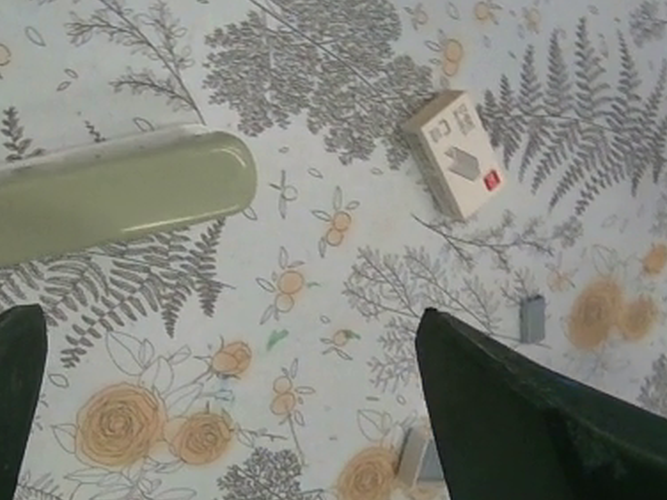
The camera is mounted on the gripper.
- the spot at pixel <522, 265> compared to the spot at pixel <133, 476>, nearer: The spot at pixel <133, 476>
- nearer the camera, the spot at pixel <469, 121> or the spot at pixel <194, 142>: The spot at pixel <194, 142>
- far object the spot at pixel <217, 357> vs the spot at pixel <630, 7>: The spot at pixel <630, 7>
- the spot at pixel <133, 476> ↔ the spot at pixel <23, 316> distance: 190 millimeters
